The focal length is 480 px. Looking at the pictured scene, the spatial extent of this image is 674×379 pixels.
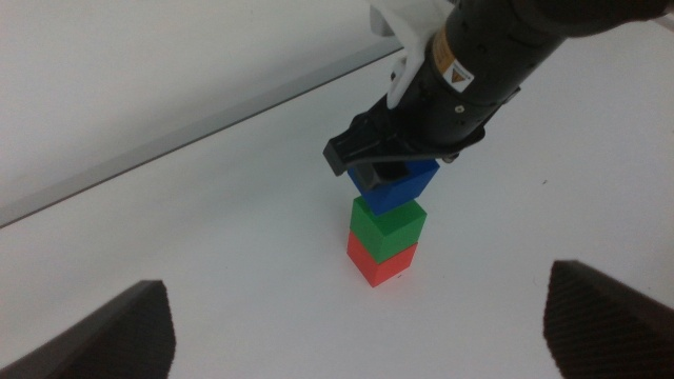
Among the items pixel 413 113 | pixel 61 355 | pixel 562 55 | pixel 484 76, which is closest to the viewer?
pixel 61 355

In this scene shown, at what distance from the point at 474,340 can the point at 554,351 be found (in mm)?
381

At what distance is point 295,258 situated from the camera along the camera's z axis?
517mm

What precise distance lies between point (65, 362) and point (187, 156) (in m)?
0.535

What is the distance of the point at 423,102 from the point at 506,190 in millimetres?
334

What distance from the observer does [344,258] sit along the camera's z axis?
52.1 cm

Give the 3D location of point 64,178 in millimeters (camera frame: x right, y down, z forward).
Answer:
(-337, -14, 595)

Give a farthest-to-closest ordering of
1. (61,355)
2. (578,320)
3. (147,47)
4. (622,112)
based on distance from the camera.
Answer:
(622,112) > (147,47) > (578,320) > (61,355)

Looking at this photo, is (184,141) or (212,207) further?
(184,141)

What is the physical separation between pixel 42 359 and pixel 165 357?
3.7 centimetres

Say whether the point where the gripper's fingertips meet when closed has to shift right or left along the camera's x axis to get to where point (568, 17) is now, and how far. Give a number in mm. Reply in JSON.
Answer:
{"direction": "right", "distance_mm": 96}

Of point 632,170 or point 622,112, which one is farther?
point 622,112

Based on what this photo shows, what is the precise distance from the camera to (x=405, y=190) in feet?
1.297

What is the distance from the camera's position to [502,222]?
0.564m

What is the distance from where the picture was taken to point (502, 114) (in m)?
0.673

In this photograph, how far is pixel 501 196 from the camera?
58.8 cm

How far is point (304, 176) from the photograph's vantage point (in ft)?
1.935

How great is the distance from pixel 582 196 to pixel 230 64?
1.580 ft

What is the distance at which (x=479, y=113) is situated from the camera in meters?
0.289

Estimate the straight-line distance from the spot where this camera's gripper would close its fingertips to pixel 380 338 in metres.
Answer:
0.369

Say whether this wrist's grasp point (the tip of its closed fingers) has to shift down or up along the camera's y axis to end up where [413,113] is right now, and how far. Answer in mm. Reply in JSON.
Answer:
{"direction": "up", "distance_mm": 82}

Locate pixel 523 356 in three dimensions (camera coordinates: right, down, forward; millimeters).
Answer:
(182, 162, 465)

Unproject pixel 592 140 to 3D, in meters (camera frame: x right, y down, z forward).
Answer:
(0.347, -0.067, 0.650)

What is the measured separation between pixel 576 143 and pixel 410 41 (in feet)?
1.460

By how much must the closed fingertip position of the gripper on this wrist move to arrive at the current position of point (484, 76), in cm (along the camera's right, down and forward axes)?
(7.6, -9.2, 13.9)

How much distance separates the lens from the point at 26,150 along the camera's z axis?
0.538 metres
